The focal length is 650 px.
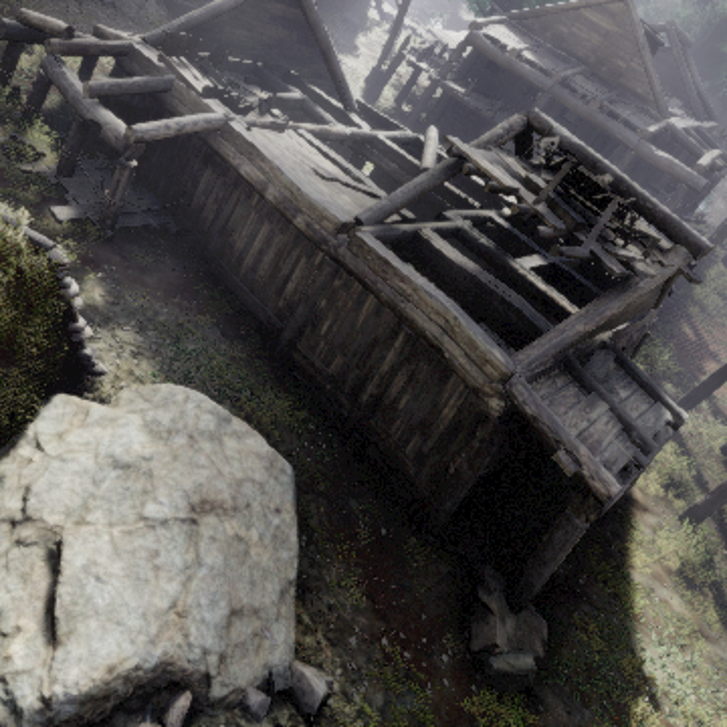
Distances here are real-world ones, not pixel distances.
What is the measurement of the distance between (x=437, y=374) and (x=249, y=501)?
441 centimetres

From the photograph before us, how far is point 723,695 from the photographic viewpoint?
14.3 m

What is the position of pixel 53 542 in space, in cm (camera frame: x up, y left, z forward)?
(-239, 423, 867)

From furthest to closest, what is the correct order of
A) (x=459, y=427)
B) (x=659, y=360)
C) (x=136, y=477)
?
(x=659, y=360) > (x=459, y=427) > (x=136, y=477)

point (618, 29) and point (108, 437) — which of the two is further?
point (618, 29)

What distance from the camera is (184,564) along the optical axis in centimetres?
919

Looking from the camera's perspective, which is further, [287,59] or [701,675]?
[287,59]

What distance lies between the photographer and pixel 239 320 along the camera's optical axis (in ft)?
50.0

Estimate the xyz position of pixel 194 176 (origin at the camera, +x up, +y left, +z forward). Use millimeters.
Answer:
(4765, 4311, 15664)

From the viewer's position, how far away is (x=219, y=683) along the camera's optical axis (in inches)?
343

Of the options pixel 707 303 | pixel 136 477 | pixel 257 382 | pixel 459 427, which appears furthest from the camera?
pixel 707 303

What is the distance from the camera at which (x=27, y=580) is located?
832cm

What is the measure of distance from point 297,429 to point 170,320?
3.77 m

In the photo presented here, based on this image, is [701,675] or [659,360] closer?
[701,675]

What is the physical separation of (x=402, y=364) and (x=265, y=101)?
8837mm

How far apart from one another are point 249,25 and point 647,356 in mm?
18048

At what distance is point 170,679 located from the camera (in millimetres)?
8352

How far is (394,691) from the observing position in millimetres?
10770

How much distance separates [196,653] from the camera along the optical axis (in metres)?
8.58

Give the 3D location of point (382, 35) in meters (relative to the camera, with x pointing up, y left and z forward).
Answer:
(20.86, -1.13, 39.35)

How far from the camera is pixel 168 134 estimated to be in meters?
14.1

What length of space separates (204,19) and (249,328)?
971 cm

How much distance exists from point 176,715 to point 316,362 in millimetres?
7668
